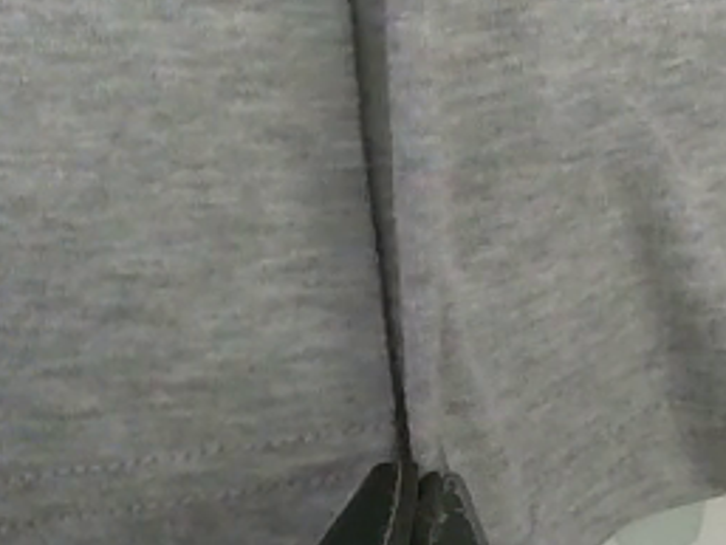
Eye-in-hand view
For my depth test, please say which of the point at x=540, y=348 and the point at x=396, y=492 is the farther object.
The point at x=540, y=348
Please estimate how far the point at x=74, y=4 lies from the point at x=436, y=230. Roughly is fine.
2 inches
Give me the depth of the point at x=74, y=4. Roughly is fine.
6 inches
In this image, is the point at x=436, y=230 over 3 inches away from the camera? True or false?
True
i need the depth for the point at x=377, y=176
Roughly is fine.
6 inches
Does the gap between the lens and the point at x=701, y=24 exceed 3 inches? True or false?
True
